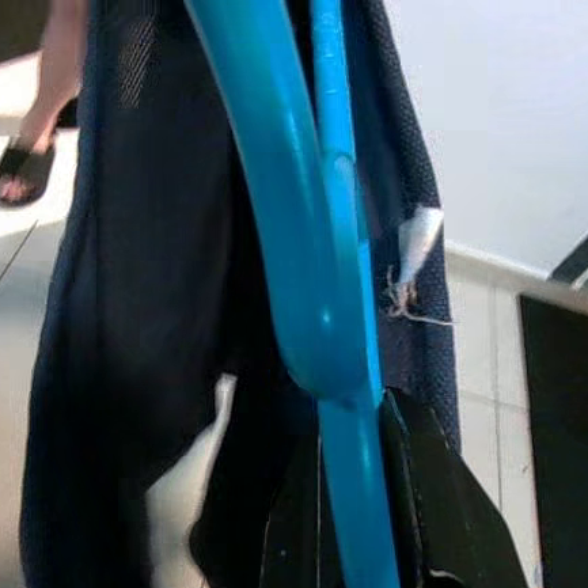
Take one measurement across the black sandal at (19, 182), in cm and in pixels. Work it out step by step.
True size ≈ 12.2 cm
Edge pixels: (13, 207), (27, 150)
Size in the image = √((27 - 13)² + (207 - 150)²) = 59 px
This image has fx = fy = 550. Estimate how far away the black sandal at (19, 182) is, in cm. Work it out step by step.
Distance = focal length · true size / size in the image = 550 · 12.2 / 59 = 113.7 cm
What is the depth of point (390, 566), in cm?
6.5
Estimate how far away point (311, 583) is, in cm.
6.3
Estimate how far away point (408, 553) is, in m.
0.066
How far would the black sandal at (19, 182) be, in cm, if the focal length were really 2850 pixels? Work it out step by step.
Distance = focal length · true size / size in the image = 2850 · 12.2 / 59 = 589.3 cm
